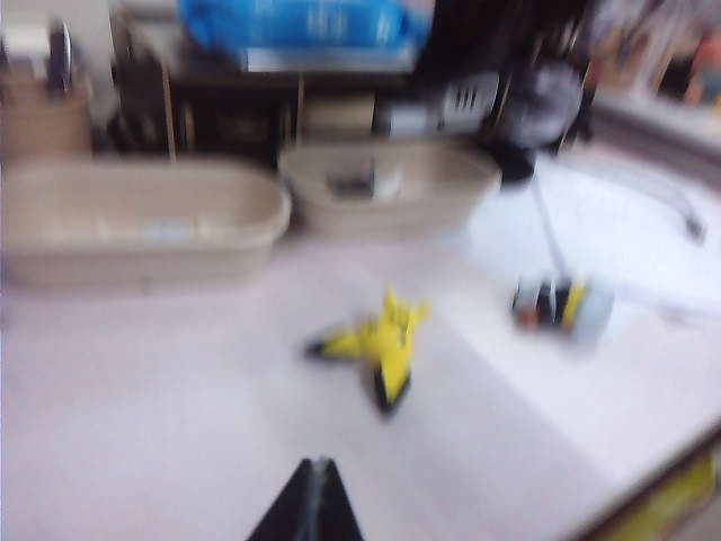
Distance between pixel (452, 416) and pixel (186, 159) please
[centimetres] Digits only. 28.2
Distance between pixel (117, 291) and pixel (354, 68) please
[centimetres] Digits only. 26.7
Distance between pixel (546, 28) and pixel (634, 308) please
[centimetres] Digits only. 21.5
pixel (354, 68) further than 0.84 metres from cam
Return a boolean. False
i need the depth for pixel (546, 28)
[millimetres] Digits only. 321
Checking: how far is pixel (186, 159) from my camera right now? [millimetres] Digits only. 404
